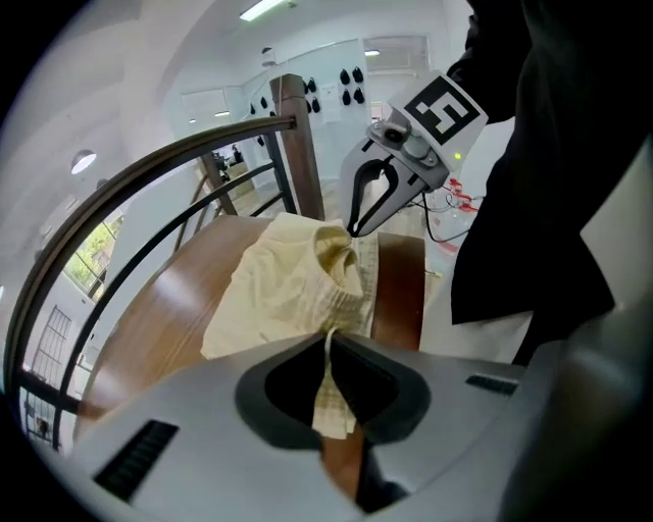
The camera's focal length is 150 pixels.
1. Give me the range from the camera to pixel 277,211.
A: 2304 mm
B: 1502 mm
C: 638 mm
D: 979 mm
A
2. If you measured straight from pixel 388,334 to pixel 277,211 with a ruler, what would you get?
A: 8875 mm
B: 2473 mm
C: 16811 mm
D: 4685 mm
B
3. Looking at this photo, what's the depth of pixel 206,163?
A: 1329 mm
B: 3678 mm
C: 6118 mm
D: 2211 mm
A
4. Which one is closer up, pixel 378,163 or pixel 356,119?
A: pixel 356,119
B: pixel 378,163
B
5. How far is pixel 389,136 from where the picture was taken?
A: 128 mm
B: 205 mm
A
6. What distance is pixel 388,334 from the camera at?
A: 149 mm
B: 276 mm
A
